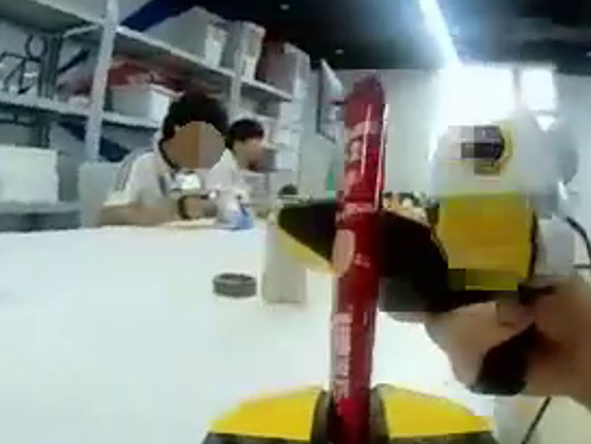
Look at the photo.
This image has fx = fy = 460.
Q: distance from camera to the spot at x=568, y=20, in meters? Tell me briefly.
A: 3.58m from the camera.
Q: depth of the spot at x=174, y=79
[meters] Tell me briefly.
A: Maybe 3.79m.
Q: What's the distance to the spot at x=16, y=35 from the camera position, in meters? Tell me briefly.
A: Depth: 2.42m.
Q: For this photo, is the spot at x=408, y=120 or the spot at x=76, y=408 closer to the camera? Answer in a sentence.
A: I'd say the spot at x=76, y=408.
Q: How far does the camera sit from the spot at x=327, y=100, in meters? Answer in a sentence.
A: Its depth is about 2.26m.
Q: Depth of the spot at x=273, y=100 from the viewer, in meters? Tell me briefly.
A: Maybe 4.88m.
